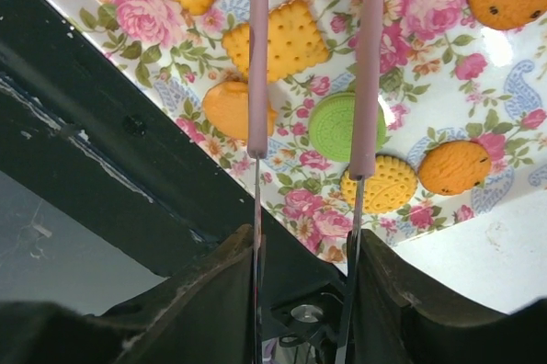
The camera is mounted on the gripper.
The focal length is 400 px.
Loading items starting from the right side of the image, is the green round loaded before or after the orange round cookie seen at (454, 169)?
after

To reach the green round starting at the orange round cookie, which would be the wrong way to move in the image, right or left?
right

